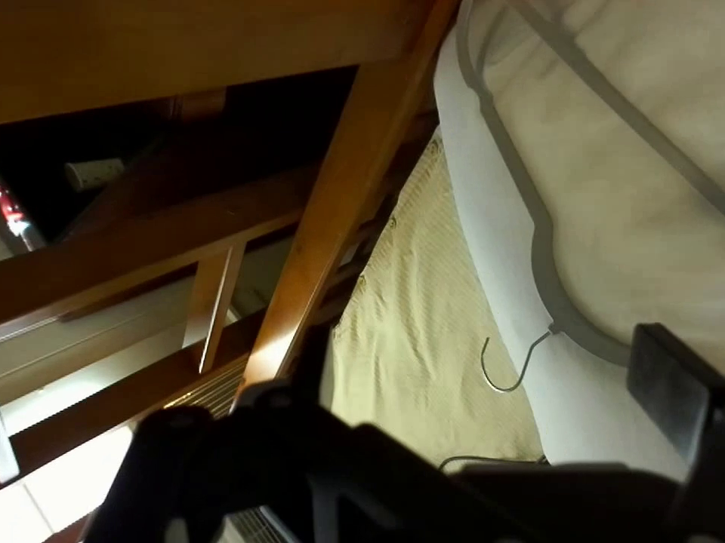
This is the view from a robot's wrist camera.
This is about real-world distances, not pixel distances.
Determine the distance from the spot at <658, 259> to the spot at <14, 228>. 48.7 inches
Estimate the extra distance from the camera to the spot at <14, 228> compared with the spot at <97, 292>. 25.4 inches
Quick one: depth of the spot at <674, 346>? 5.4 inches
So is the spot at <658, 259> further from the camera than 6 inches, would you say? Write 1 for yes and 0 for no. 1
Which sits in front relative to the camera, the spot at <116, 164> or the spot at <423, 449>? the spot at <423, 449>
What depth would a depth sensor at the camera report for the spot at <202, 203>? 24.6 inches
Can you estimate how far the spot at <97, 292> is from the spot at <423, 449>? 24.2 inches
